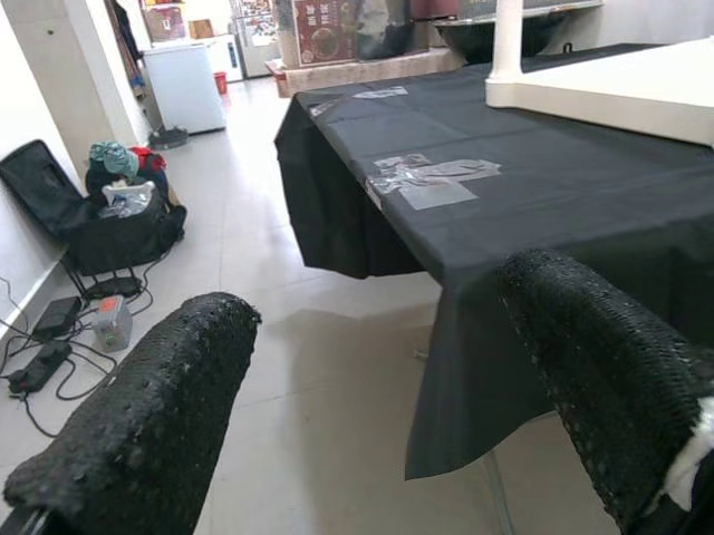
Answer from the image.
Looking at pixel x=661, y=30 and pixel x=626, y=456, what sits nearer the lens is pixel x=626, y=456.
Looking at pixel x=606, y=101 and pixel x=186, y=498, what sits nearer the lens is pixel x=186, y=498.
Looking at pixel x=447, y=368 and pixel x=635, y=428, what sits nearer the lens is pixel x=635, y=428.
The camera is separated from pixel x=262, y=517 by 0.921 m.
